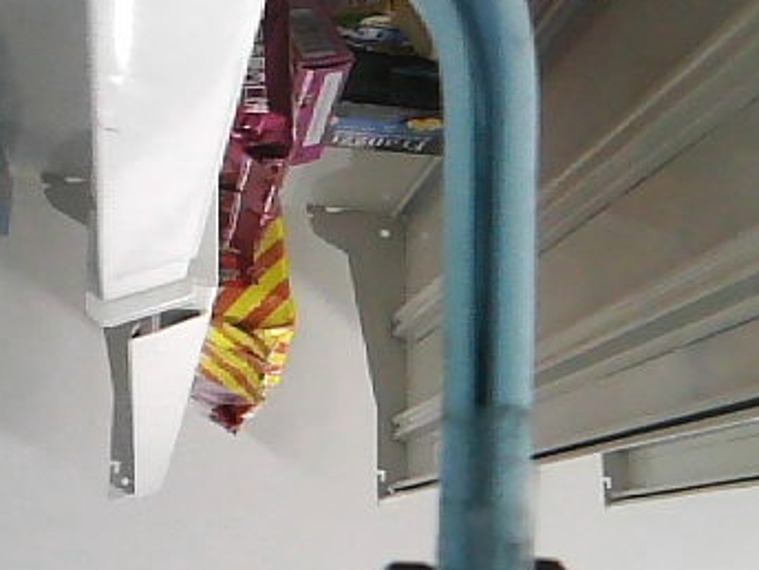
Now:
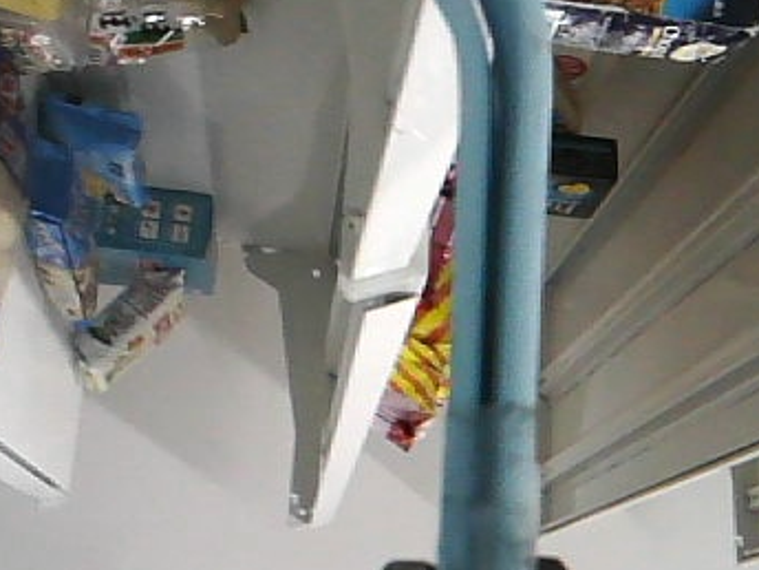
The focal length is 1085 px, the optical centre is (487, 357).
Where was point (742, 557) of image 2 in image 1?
[610, 500]
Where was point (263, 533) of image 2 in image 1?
[84, 504]
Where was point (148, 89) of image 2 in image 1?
out of view
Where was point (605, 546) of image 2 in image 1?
hidden
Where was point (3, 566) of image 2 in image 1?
out of view
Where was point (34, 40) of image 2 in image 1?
out of view
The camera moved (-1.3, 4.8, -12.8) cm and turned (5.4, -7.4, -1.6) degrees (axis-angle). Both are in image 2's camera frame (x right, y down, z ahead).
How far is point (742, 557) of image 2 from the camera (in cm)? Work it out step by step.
In image 1: (610, 500)
Lens distortion: small
Corrected for the turn = (610, 500) rotated by (-5.4, 7.4, 1.6) degrees = (753, 616)
Parallax in y = 616 - 557 = 59 px
Pixels from centre = 616 - 357 = 259 px
Depth = (focal length · move down - pixels from centre · move ahead) / parallax = (1085 · 4.8 - 259 · (-12.8)) / 59 = (5208 - (-3315.2)) / 59 = 8523.2 / 59 = 144.5 cm
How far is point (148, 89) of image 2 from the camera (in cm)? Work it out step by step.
In image 1: out of view, so can't triangulate
Depth by eye ≈ 103.6 cm
